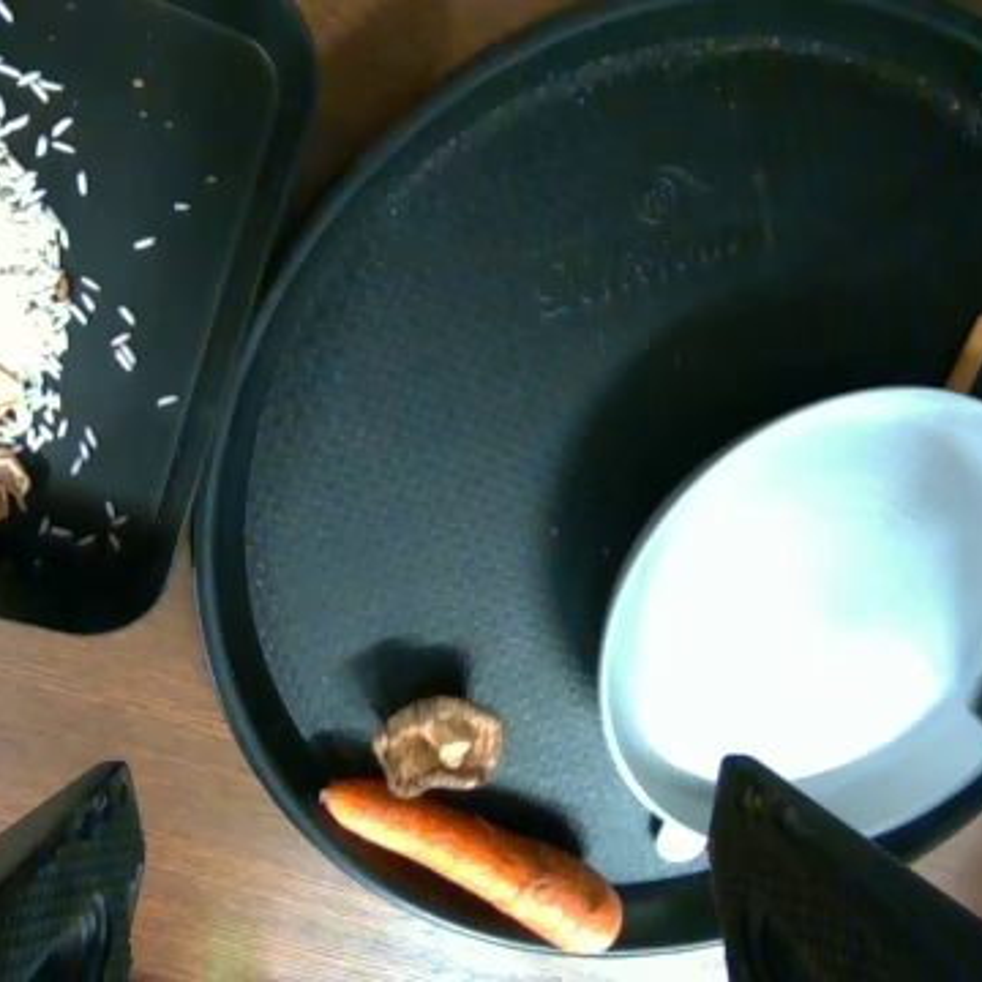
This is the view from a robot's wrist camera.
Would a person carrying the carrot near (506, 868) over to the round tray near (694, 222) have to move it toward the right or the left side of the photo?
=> right
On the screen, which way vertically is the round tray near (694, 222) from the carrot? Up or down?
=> up
